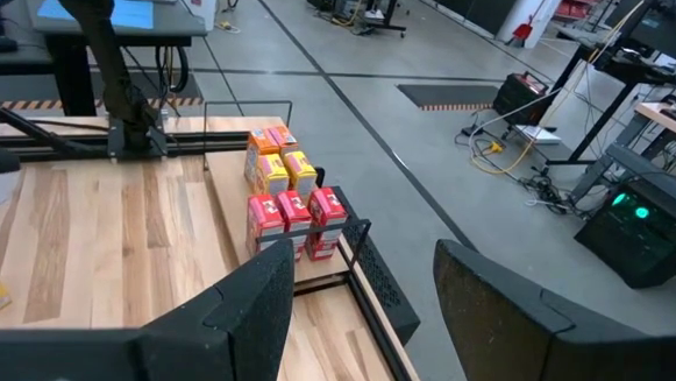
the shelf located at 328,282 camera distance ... 74 centimeters
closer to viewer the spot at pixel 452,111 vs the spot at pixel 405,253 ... The spot at pixel 405,253
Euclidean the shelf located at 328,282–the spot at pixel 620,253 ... 237 centimeters
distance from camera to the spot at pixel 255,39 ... 402 centimeters
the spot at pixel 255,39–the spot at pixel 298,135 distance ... 187 centimeters
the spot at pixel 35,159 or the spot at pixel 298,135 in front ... The spot at pixel 35,159
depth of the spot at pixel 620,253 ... 232 centimeters
